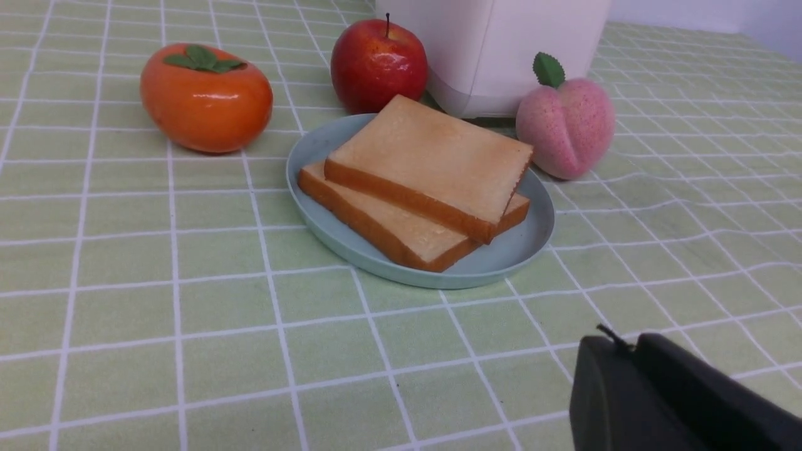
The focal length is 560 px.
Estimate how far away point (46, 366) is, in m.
0.244
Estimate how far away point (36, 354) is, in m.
0.247
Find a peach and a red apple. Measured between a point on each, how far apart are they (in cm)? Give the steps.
Peach: at (566, 111), depth ≈ 42.6 cm
Red apple: at (380, 66), depth ≈ 43.1 cm
Offset in the image plane ≈ 14.5 cm
Depth offset = 43.1 − 42.6 = 0.5 cm
Straight-line distance = √(offset in the image plane² + depth offset²) = √(14.5² + 0.5²) = 14.5 cm
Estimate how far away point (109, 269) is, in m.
0.293
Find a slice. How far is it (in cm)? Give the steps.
Pixel: (441, 166)
Edges: (357, 133), (511, 196)
Apparent size = √((511 − 357)² + (196 − 133)²) = 166 px
Real size ≈ 11.0 cm
Depth = focal length × real size / apparent size = 560 × 11.0 / 166 = 37.1 cm
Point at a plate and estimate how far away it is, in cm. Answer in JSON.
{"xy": [497, 260], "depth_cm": 35.9}
